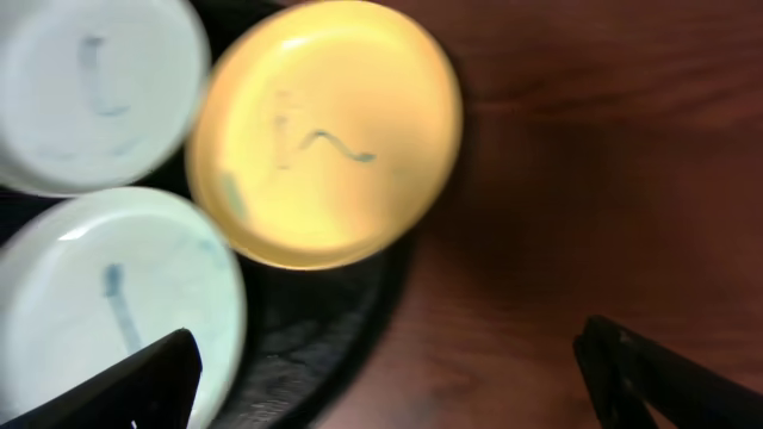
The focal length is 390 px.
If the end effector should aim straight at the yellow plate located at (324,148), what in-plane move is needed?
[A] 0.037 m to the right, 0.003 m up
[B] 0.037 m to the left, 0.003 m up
B
